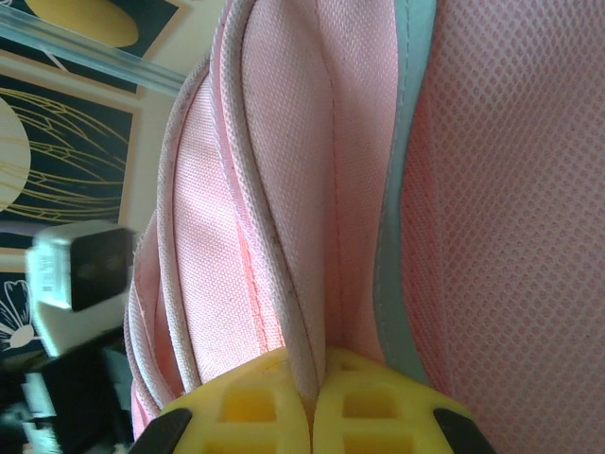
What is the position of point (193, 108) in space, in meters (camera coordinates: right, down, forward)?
(-0.030, -0.034, 0.103)

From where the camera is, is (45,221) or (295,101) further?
(45,221)

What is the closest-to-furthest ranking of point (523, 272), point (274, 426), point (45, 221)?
point (274, 426) → point (523, 272) → point (45, 221)

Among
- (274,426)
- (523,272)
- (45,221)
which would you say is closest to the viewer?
(274,426)

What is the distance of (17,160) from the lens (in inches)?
26.62

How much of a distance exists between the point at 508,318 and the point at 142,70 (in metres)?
0.880

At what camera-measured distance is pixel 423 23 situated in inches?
3.17

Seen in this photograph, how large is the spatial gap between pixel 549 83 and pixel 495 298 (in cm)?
4.9

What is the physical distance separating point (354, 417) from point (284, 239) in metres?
0.036

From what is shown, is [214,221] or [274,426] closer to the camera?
[274,426]

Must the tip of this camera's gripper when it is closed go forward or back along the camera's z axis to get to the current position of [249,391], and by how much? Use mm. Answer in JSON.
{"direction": "back", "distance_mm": 22}

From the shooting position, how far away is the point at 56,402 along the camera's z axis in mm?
176

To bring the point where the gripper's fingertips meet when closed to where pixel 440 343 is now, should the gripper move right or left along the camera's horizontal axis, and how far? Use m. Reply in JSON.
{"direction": "right", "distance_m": 0.030}

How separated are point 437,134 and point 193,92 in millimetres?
66

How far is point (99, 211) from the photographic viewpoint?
755mm

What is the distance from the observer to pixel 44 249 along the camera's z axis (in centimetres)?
19.3

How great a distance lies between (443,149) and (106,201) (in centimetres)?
80.5

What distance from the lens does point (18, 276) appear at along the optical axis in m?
0.671

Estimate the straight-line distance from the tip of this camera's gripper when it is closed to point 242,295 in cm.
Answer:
2.5

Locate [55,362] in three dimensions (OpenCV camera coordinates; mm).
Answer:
(-119, 63, 178)

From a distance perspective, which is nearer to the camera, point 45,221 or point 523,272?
point 523,272

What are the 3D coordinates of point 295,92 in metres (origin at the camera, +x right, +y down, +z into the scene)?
(-0.001, -0.028, 0.076)

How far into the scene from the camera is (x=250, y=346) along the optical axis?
93mm

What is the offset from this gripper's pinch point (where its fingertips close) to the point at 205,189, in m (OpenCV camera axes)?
(-0.028, -0.045, 0.007)

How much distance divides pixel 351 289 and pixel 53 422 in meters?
0.173

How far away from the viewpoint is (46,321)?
195mm

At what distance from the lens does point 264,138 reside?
7.4 centimetres
